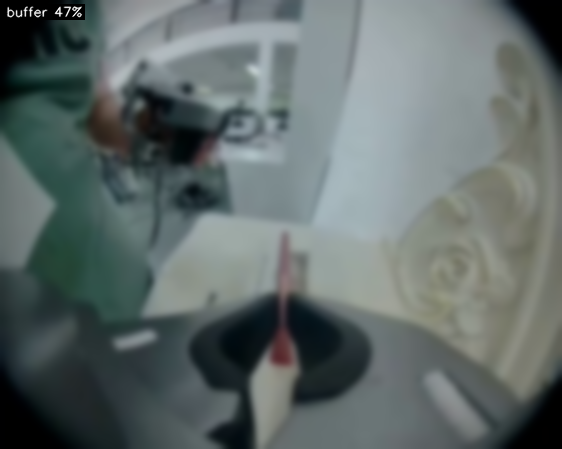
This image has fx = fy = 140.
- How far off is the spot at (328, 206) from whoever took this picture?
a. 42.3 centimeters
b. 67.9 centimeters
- b
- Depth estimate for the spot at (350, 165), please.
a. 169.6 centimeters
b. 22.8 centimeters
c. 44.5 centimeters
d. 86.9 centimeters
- c
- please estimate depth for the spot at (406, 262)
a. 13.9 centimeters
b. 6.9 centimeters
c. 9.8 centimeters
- a
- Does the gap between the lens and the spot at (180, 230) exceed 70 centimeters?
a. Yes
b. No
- a
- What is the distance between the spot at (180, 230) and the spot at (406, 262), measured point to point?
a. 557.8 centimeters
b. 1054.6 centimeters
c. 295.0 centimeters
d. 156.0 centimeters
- d
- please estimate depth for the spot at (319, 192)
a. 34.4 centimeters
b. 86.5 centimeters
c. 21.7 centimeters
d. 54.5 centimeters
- b
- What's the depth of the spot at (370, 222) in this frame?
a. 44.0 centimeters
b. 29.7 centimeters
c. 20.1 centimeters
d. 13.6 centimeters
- b
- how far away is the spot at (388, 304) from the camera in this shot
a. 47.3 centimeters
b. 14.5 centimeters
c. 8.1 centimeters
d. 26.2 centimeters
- b
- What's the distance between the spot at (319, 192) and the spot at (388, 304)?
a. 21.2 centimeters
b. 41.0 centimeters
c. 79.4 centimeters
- c
